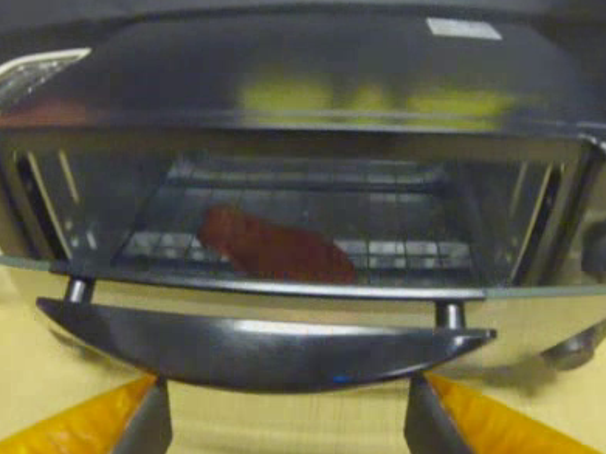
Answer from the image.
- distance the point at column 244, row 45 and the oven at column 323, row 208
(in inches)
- Estimated: 6.5 inches.
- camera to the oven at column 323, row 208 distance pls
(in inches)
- Around 15.8 inches.
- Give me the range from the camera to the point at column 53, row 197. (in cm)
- It's about 25.0 centimetres away.
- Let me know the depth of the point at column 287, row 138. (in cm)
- About 19.5 centimetres from the camera.
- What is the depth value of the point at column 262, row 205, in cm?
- Maybe 40.6 centimetres.
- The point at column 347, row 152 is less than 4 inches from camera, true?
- No.
